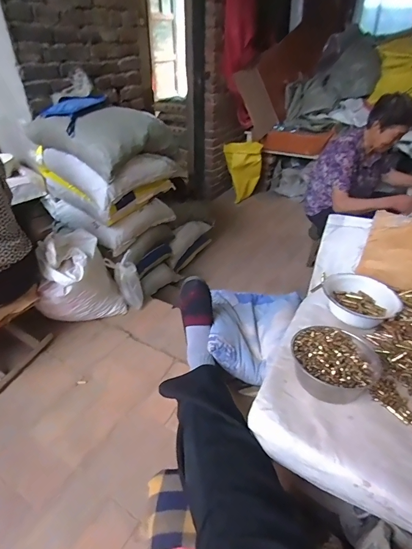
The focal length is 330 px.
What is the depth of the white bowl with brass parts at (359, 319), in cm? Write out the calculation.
Edges: (322, 288), (402, 309)
Actual span ≈ 21.0 cm
Span in the image = √((402 − 322)² + (309 − 288)²) = 83 px
Distance = focal length × actual span / span in the image = 330 × 21.0 / 83 = 83.5 cm
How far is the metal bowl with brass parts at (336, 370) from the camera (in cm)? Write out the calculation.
Edges: (294, 364), (381, 364)
Actual span ≈ 17.1 cm
Span in the image = 381 − 294 = 87 px
Distance = focal length × actual span / span in the image = 330 × 17.1 / 87 = 64.9 cm
